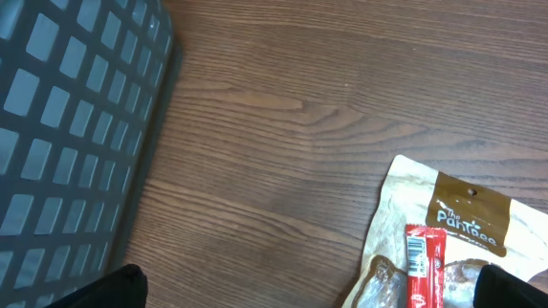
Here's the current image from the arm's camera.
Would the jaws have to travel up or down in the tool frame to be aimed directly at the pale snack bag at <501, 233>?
To aim directly at the pale snack bag at <501, 233>, the end effector must shift, in its own frame, down.

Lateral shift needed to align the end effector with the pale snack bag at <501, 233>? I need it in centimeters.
For the pale snack bag at <501, 233>: 17.1 cm to the right.

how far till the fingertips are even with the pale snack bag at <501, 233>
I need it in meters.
Roughly 0.149 m ahead of the tips.

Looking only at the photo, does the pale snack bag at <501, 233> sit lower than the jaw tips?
No.

